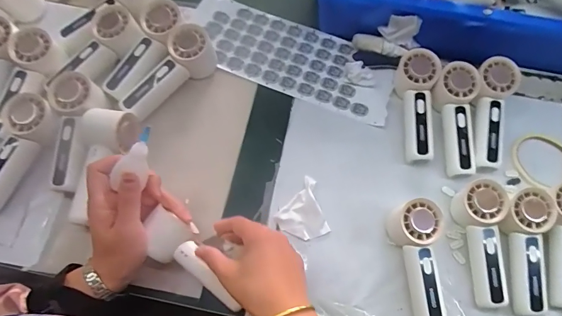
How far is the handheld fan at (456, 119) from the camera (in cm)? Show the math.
Endpoints: (457, 61), (451, 177)
Actual size ≈ 16.2 cm
Size in the image = √((457 − 451)² + (177 − 61)²) = 116 px
Focal length ≈ 370 px
Distance = focal length × actual size / size in the image = 370 × 16.2 / 116 = 51.7 cm
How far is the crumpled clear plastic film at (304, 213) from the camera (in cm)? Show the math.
Endpoints: (315, 180), (276, 229)
Actual size ≈ 8.3 cm
Size in the image = √((315 − 276)² + (229 − 180)²) = 63 px
Distance = focal length × actual size / size in the image = 370 × 8.3 / 63 = 48.7 cm
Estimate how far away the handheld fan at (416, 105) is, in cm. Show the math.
Endpoints: (420, 48), (409, 163)
Actual size ≈ 16.2 cm
Size in the image = √((420 − 409)² + (163 − 48)²) = 116 px
Distance = focal length × actual size / size in the image = 370 × 16.2 / 116 = 51.7 cm
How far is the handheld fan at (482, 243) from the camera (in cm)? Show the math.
Endpoints: (480, 178), (479, 308)
Actual size ≈ 16.4 cm
Size in the image = √((480 − 479)² + (308 − 178)²) = 130 px
Distance = focal length × actual size / size in the image = 370 × 16.4 / 130 = 46.7 cm
